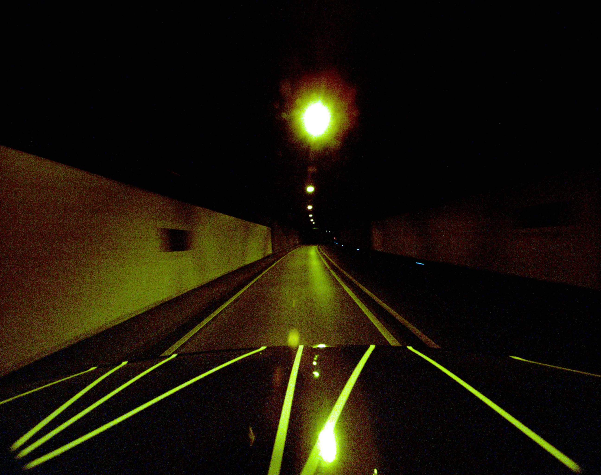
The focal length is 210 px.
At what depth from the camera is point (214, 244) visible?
806cm

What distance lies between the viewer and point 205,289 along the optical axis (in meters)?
6.88

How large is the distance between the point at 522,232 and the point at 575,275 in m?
1.51

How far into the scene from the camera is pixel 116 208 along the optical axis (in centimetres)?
393

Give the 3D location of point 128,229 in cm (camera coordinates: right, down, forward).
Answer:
(-342, -21, 416)

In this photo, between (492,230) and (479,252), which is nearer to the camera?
(492,230)

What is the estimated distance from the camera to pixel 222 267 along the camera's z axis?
857 centimetres

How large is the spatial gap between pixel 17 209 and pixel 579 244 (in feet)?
32.5

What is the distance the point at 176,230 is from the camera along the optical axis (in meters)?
5.71

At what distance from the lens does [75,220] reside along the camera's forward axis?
3.21 m

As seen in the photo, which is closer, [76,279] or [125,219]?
[76,279]

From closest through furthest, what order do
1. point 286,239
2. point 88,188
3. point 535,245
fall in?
point 88,188
point 535,245
point 286,239

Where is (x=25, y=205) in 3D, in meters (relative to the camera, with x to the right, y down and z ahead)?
(-3.44, -0.42, 2.63)

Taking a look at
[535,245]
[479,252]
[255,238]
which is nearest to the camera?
[535,245]

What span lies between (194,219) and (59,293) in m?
4.02

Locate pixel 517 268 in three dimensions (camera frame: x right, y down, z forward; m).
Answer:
(6.25, 0.82, 6.12)

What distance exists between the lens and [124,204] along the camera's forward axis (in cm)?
412

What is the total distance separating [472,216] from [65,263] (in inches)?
421

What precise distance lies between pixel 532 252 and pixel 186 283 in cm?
956

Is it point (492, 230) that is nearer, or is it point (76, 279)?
point (76, 279)

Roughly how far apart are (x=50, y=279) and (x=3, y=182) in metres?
1.25

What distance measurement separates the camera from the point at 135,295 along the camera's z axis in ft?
13.7

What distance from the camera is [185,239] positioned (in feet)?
19.8
